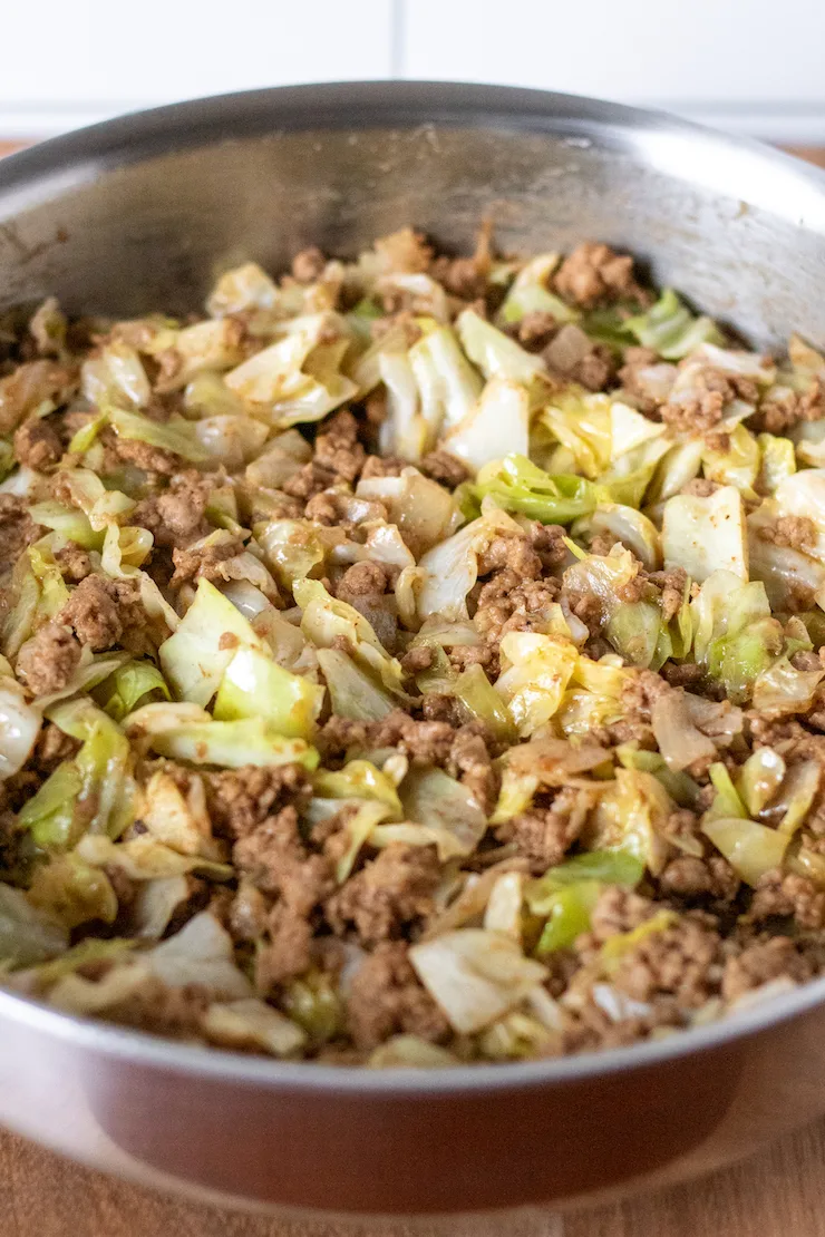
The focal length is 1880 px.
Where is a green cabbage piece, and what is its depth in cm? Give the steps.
Position in the image: (232, 743)
Opposite edges: (133, 717), (316, 751)
Apparent span = √((316 - 133)² + (751 - 717)²) = 186 px
Real span ≈ 5.5 cm
Distance = focal length × real span / apparent span = 1880 × 5.5 / 186 = 55.6 cm
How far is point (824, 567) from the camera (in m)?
0.638
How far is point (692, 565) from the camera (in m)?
0.635
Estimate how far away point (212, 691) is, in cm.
58.3
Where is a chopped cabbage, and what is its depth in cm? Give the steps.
Position in the image: (475, 975)
Opposite edges: (410, 962), (540, 982)
Apparent span = √((540 - 410)² + (982 - 962)²) = 132 px
Real span ≈ 3.5 cm
Distance = focal length × real span / apparent span = 1880 × 3.5 / 132 = 49.8 cm
